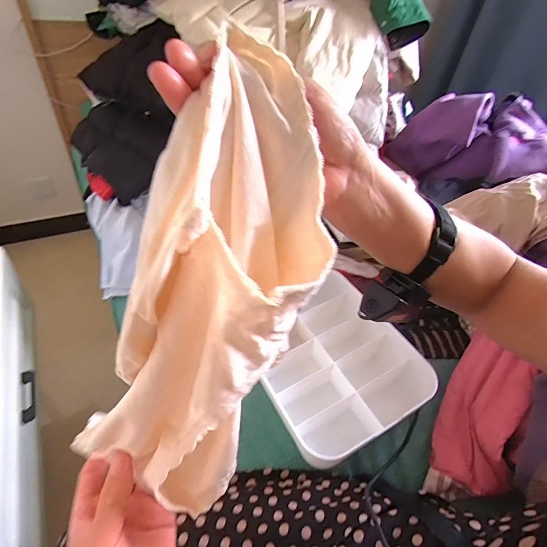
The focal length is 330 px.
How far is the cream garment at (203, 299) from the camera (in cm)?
19.7
